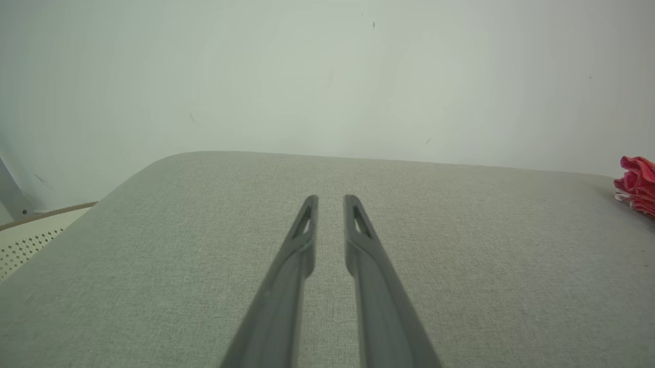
Q1. How far back from the lens is the surface at (551, 103)? Answer in a sentence.
A1. From the lens, the surface at (551, 103) is about 0.579 m away.

Q2. How far back from the lens is the surface at (113, 282)? Answer in a sentence.
A2. From the lens, the surface at (113, 282) is about 0.214 m away.

Q3. How far back from the lens is the surface at (157, 145)? Answer in a sentence.
A3. From the lens, the surface at (157, 145) is about 0.602 m away.

Q4. How far back from the lens is the surface at (137, 130)? Answer in a sentence.
A4. From the lens, the surface at (137, 130) is about 0.581 m away.

Q5. How far back from the lens is the surface at (218, 318)? Answer in a sentence.
A5. From the lens, the surface at (218, 318) is about 0.194 m away.

Q6. How far back from the lens is the surface at (192, 138)? Answer in a sentence.
A6. From the lens, the surface at (192, 138) is about 0.596 m away.

